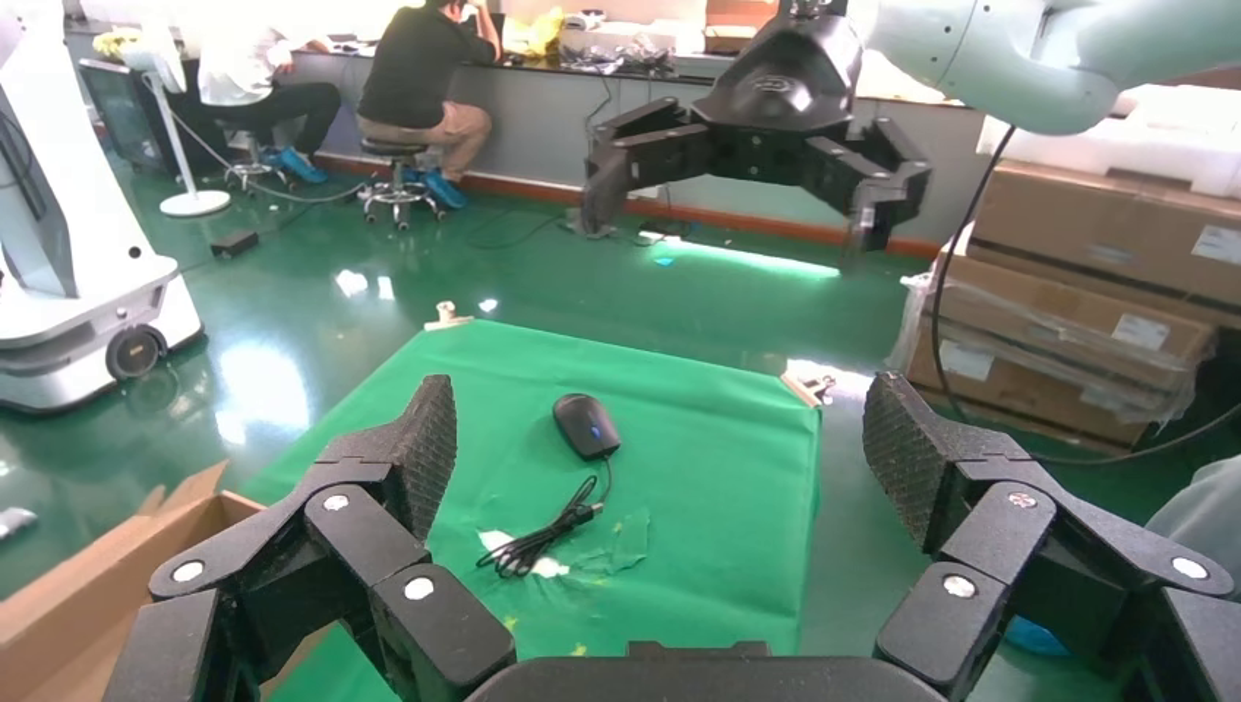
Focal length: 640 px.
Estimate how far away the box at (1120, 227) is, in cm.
160.5
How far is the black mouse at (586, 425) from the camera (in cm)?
76.3
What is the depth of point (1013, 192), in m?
1.697
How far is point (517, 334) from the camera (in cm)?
95.1
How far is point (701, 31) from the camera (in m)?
3.027
